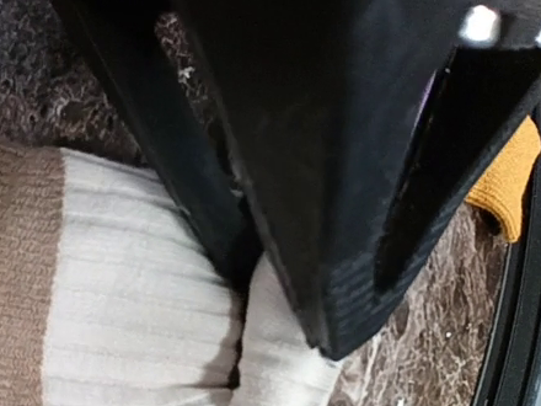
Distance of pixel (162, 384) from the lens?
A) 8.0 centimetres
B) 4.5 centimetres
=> A)
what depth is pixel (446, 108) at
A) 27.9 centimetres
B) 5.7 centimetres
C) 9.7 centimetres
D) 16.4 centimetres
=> B)
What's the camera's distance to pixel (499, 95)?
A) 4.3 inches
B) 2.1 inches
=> B)
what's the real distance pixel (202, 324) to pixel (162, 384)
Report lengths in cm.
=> 1.6 centimetres
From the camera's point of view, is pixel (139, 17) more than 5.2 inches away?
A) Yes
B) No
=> B)
